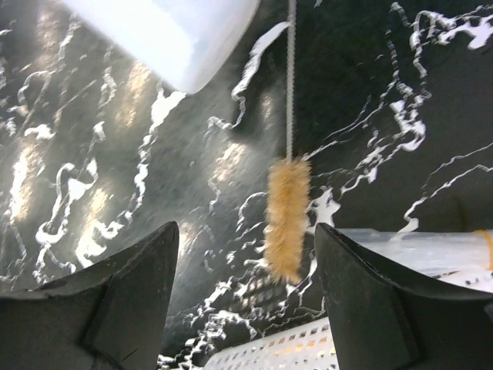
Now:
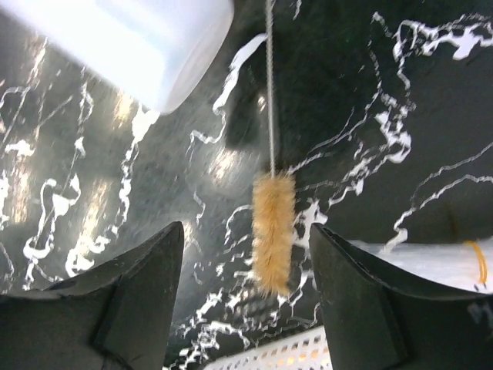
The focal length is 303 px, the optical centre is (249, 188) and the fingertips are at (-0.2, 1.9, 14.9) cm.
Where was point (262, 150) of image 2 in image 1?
[278, 136]
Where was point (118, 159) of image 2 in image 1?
[135, 144]
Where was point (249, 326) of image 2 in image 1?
[256, 316]
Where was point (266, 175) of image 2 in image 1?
[282, 160]
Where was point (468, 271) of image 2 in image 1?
[478, 258]
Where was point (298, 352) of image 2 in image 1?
[306, 341]
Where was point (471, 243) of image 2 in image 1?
[481, 231]
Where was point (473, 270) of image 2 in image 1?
[483, 257]
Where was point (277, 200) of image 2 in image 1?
[293, 185]
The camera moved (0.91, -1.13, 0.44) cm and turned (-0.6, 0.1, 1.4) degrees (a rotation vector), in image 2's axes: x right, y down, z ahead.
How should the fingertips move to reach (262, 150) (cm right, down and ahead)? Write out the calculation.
Same point in image 1: (278, 136)
Lens distortion: small
Corrected for the turn = (278, 136) rotated by (0.6, -0.1, -1.4) degrees = (276, 132)
Parallax in y = 132 - 150 = -18 px
Pixels from centre = 132 - 188 = -56 px
Depth = (focal length * move down - pixels from centre * move ahead) / parallax = (303 * (-1.13) - (-56) * 0.44) / (-18) = (-342.39 - (-24.64)) / (-18) = -317.75 / (-18) = 17.7 cm
Right of the camera = (x - centre x) * depth / focal length = (262 - 249) * 17.7 / 303 = 0.8 cm
Down from the camera = (y - centre y) * depth / focal length = (150 - 188) * 17.7 / 303 = -2.2 cm
Offset = (right, down, depth) - fingertips = (0.8, -2.2, 17.7) - (-0.2, 1.9, 14.9) = (1.0, -4.1, 2.8) cm
Between the fingers? no
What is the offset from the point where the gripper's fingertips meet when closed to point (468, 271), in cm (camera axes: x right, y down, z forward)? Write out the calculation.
Same point in image 1: (478, 258)
Lens distortion: small
Corrected for the turn = (478, 258) rotated by (0.6, -0.1, -1.4) degrees = (478, 249)
Parallax in y = 249 - 271 = -22 px
Pixels from centre = 249 - 188 = 61 px
Depth = (focal length * move down - pixels from centre * move ahead) / parallax = (303 * (-1.13) - 61 * 0.44) / (-22) = (-342.39 - 26.84) / (-22) = -369.23 / (-22) = 16.8 cm
Right of the camera: about 12.3 cm
Down from the camera: about 4.7 cm
Offset = (right, down, depth) - fingertips = (12.3, 4.7, 16.8) - (-0.2, 1.9, 14.9) = (12.5, 2.8, 1.9) cm
Between the fingers? no
